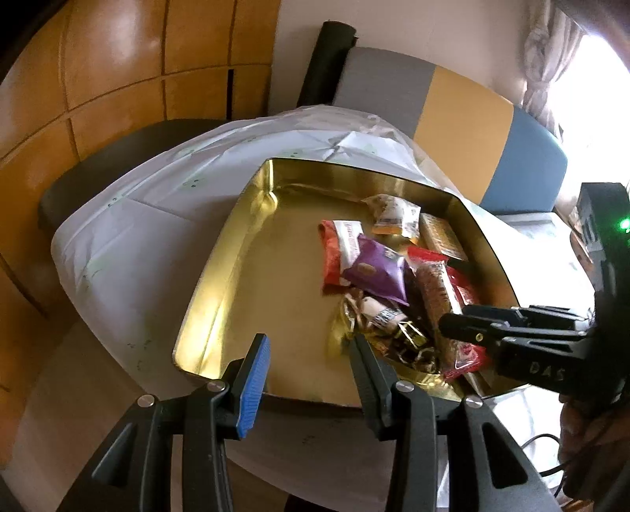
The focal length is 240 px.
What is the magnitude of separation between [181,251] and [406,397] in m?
0.237

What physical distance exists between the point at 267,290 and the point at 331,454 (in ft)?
0.462

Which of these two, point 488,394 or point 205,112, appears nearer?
point 488,394

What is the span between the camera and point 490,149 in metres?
0.661

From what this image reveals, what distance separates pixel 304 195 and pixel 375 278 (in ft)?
0.595

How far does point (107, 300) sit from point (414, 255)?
298mm

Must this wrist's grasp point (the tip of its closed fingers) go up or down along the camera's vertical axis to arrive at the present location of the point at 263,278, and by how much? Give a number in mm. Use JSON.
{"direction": "up", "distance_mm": 32}

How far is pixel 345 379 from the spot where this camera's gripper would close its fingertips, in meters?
0.059

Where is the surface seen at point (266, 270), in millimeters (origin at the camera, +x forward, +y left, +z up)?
(221, 39, 4)

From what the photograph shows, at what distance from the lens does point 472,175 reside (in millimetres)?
755

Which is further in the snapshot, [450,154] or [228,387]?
[450,154]

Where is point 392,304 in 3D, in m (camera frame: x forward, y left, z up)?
(0.172, -0.061, -0.021)

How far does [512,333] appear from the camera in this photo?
91 millimetres

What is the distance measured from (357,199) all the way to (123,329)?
1.016ft

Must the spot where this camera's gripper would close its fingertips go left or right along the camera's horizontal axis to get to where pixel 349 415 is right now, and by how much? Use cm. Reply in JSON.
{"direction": "right", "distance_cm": 2.8}

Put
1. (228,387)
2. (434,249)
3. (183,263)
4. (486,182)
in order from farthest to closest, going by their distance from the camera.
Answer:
(486,182)
(434,249)
(183,263)
(228,387)

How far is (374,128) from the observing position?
27.07 inches

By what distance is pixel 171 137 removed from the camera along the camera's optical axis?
1.577 ft

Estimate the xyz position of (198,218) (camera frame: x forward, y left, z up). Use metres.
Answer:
(0.261, 0.131, 0.067)

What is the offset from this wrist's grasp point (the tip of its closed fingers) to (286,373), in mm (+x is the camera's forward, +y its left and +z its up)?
(32, 16, -35)

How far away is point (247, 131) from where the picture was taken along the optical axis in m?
0.473

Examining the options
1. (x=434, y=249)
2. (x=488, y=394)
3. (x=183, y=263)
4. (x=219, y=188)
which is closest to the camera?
(x=488, y=394)

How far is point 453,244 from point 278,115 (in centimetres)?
66.3

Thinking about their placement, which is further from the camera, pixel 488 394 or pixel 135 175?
pixel 135 175

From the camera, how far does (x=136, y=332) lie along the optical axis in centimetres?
16.2

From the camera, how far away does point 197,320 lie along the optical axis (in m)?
0.140

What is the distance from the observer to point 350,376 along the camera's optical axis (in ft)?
0.544
